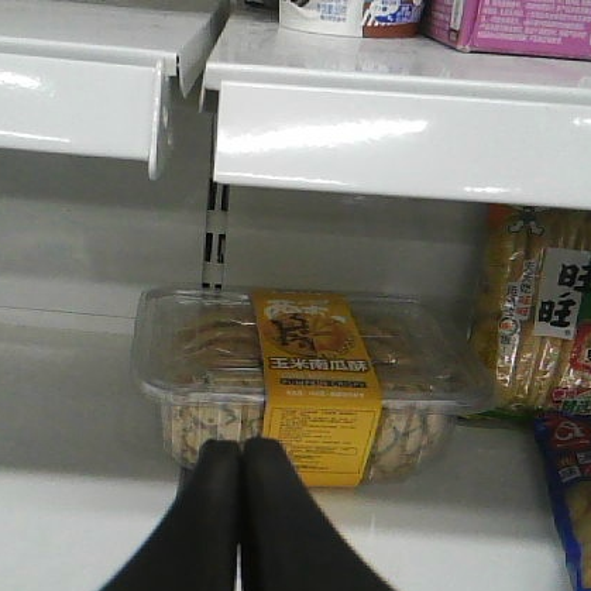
The yellow label at 323,394 measures 7.4 centimeters across.
